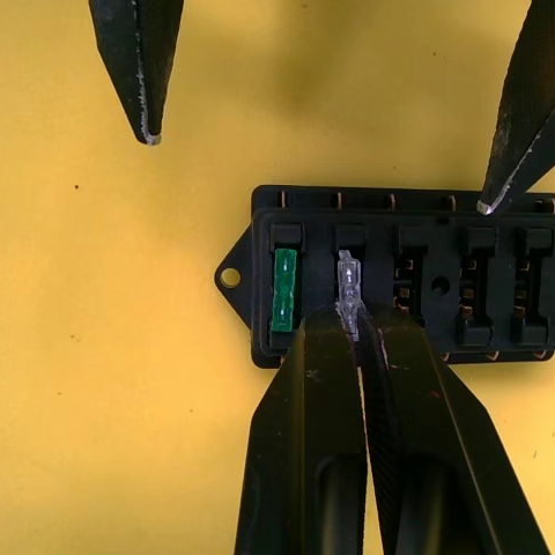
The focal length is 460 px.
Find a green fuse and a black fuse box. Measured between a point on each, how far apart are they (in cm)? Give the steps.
Green fuse: at (285, 288), depth ≈ 10.4 cm
Black fuse box: at (483, 249), depth ≈ 11.2 cm
Difference in the image plane ≈ 5.0 cm
Depth difference = 11.2 - 10.4 = 0.8 cm
Total distance = √(difference in the image plane² + depth difference²) = √(5.0² + 0.8²) = 5.1 cm
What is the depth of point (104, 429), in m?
0.13
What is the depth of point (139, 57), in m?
0.08
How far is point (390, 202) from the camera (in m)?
0.12
